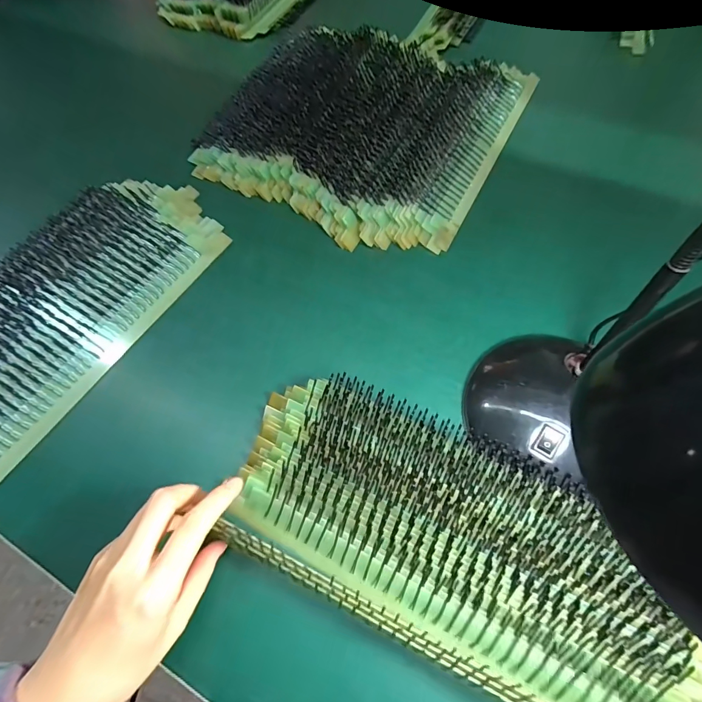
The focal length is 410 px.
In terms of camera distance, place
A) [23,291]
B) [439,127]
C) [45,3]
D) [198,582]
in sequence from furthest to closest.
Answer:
1. [45,3]
2. [439,127]
3. [23,291]
4. [198,582]

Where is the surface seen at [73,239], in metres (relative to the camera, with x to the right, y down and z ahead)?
(-0.282, -0.113, 0.413)

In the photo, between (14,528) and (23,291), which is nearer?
(14,528)

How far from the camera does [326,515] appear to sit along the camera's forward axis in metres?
0.276

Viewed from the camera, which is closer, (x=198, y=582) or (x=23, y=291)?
(x=198, y=582)

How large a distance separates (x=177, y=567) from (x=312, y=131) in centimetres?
43.4

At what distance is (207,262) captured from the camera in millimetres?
415

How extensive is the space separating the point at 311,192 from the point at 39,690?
42.4 cm

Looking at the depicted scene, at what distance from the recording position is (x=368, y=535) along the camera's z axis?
26.9 centimetres

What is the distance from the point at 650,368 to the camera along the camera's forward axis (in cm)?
10.1

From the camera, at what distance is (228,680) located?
0.252m

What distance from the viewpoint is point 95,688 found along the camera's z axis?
0.680 feet

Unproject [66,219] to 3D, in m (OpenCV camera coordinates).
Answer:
(-0.299, -0.138, 0.427)

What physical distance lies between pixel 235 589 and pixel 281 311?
9.18 inches

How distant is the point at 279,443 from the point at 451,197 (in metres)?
0.303

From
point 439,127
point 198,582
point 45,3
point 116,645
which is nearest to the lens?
point 116,645

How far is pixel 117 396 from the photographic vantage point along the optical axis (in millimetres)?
358

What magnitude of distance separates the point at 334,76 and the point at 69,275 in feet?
1.254

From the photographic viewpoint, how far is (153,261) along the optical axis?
404mm

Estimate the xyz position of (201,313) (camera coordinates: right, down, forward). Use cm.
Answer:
(-14.5, -3.7, 39.6)

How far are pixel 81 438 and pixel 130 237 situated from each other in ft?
0.665

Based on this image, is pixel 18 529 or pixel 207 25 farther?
pixel 207 25

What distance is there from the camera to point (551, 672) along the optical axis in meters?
0.235
